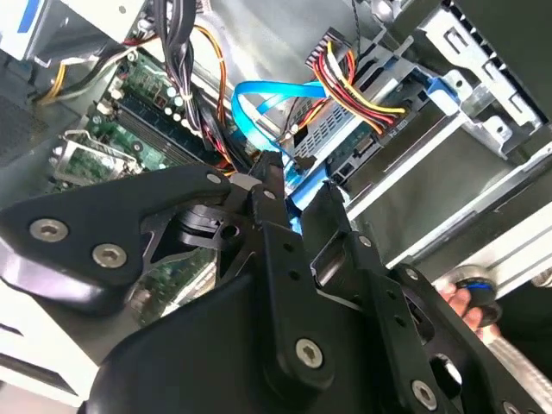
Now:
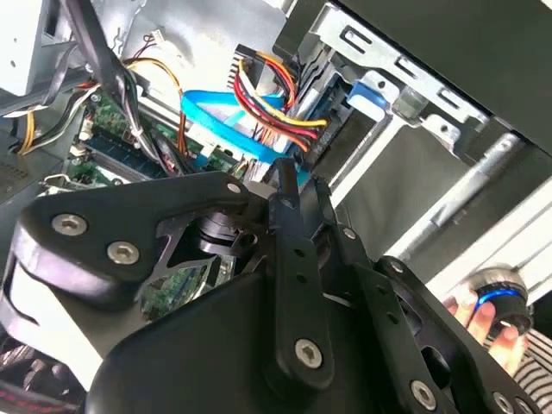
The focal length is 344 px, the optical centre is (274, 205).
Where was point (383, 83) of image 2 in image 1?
[460, 82]
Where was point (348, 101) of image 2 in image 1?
[428, 94]
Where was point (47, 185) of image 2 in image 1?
[67, 139]
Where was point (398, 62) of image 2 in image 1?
[484, 66]
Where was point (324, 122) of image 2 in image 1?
[403, 111]
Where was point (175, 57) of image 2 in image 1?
[219, 28]
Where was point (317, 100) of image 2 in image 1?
[392, 90]
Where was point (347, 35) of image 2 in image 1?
[449, 35]
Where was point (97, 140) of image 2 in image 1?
[128, 100]
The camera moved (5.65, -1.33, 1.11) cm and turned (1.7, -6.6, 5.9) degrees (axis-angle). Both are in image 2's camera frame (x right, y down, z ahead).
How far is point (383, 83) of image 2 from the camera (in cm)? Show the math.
Match in image 1: (460, 82)
Lens distortion: small
Without the rotation = (460, 82) rotated by (-1.7, 6.6, -5.9) degrees = (498, 64)
Disparity in x = 498 − 383 = 115 px
Pixels from centre = 498 − 274 = 224 px
Depth = (focal length × move right − pixels from centre × move ahead) ÷ disparity = (344 × 5.65 − 224 × 1.11) ÷ 115 = (1943.6 − 248.64) ÷ 115 = 1694.96 ÷ 115 = 14.7 cm
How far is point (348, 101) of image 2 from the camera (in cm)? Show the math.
Match in image 1: (428, 94)
Lens distortion: small
Without the rotation = (428, 94) rotated by (-1.7, 6.6, -5.9) degrees = (464, 81)
Disparity in x = 464 − 348 = 116 px
Pixels from centre = 464 − 274 = 190 px
Depth = (focal length × move right − pixels from centre × move ahead) ÷ disparity = (344 × 5.65 − 190 × 1.11) ÷ 116 = (1943.6 − 210.9) ÷ 116 = 1732.7 ÷ 116 = 14.9 cm
